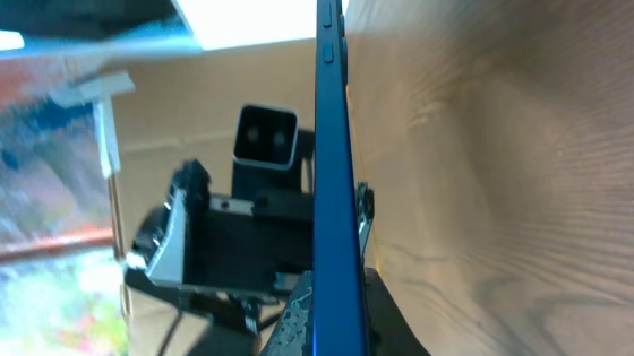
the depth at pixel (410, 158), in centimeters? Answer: ~55.6 cm
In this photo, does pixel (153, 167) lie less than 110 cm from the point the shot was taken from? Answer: yep
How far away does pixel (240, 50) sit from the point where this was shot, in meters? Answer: ~0.904 m
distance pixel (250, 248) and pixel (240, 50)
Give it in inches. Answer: ~30.7 in
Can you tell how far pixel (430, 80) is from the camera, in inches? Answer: ~17.2 in
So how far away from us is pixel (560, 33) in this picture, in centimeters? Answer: ~23.0 cm
